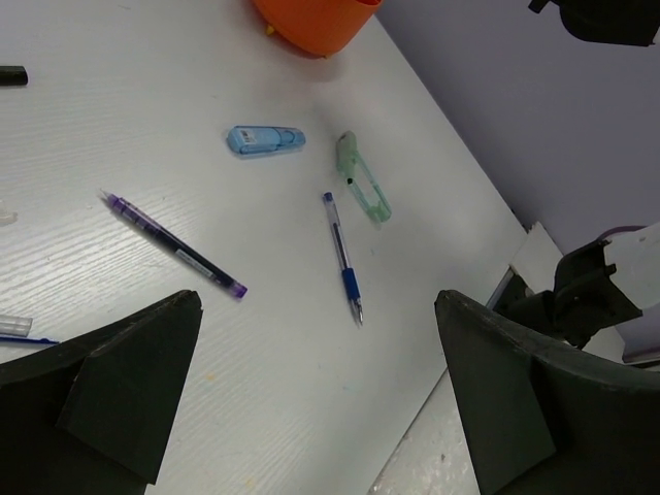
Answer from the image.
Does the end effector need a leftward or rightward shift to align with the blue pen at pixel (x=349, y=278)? Right
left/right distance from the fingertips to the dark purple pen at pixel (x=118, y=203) 6 in left
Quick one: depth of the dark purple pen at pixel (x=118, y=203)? 11 in
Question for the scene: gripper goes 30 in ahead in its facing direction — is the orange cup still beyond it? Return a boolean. False
